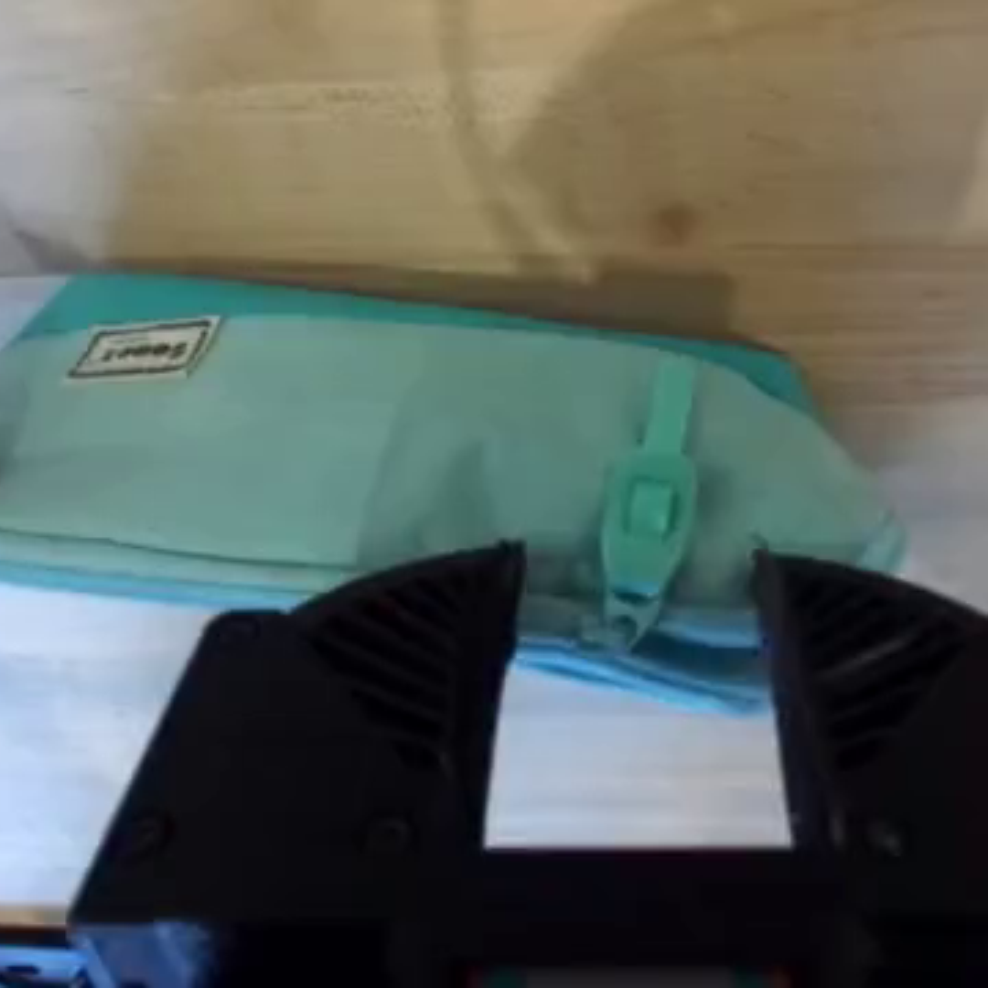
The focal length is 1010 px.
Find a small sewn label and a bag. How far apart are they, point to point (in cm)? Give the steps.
Small sewn label: at (135, 347), depth ≈ 23.9 cm
Bag: at (251, 440), depth ≈ 22.3 cm
Gap in the image plane ≈ 4.1 cm
Depth gap = 23.9 - 22.3 = 1.6 cm
Straight-line distance = √(gap in the image plane² + depth gap²) = √(4.1² + 1.6²) = 4.4 cm
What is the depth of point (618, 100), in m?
0.241
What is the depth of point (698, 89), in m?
0.238
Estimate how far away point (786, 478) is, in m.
0.223
